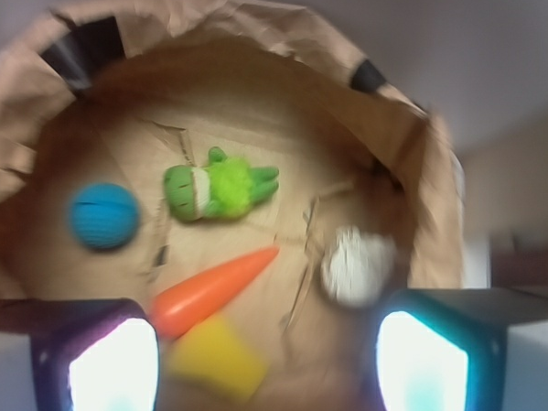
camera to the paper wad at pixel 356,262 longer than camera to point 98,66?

yes

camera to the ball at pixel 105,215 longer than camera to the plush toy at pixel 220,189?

no

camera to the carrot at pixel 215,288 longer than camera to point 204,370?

yes

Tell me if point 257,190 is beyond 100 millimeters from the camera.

yes

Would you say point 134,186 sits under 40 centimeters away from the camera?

yes

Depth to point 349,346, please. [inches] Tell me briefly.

The distance from the camera to point 349,346 is 8.8 inches.

